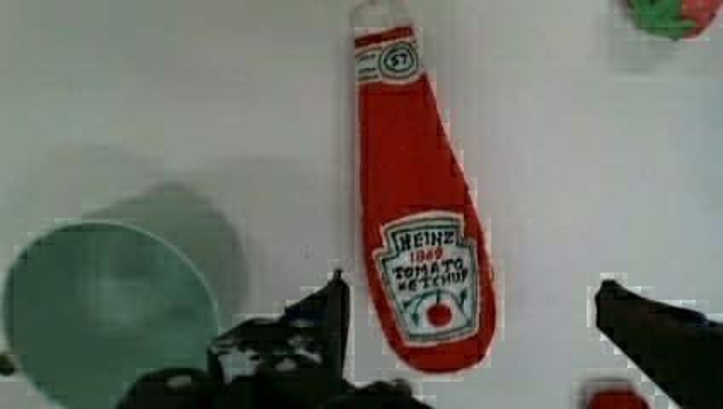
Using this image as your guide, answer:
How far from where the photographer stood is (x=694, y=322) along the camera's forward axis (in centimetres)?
12.8

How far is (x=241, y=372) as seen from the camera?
105 mm

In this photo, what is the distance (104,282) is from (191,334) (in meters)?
0.060

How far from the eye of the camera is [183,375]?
0.096 meters

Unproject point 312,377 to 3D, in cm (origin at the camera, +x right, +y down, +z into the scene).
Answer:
(-1.0, 3.3, 9.7)

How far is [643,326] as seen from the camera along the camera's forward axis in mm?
140

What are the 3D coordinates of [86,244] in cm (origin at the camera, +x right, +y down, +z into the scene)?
(-16.0, 2.6, 29.9)

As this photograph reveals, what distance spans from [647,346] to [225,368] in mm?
109

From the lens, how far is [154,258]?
31.6 cm

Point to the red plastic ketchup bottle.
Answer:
[416,212]

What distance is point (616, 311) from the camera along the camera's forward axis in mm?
150

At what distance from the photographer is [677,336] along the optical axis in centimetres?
12.8

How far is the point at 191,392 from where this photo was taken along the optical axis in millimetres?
91

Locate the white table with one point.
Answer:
(169, 103)

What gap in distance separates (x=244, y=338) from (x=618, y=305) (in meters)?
0.103
